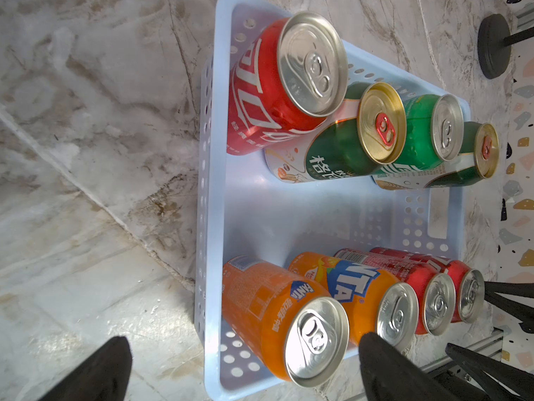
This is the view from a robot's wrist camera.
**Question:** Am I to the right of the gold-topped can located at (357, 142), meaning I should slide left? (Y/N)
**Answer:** N

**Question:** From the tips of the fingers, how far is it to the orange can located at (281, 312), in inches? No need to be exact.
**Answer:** The orange can located at (281, 312) is located 2 inches from the end effector's fingertips.

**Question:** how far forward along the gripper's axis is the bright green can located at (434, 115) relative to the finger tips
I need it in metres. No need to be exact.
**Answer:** The approach depth from the fingertips to the bright green can located at (434, 115) is about 0.15 metres.

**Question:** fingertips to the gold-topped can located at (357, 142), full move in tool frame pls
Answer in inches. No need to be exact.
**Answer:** Measured from the fingertips in the gripper's frame, the gold-topped can located at (357, 142) lies 3 inches to the right, 2 inches up and 4 inches forward.

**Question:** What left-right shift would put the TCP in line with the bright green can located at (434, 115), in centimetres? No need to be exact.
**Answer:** The sideways correction needed to align the end effector with the bright green can located at (434, 115) is 16 centimetres to the right.

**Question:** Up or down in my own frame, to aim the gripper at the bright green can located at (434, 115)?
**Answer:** In the end effector's frame, the vertical direction toward the bright green can located at (434, 115) is up.

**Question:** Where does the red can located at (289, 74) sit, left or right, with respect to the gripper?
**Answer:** In the photo, the red can located at (289, 74) is found to the right of the gripper.

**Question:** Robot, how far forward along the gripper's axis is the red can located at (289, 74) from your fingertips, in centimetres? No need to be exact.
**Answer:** Depth-wise, along the approach, the red can located at (289, 74) lies in front of the fingers by 9 centimetres.

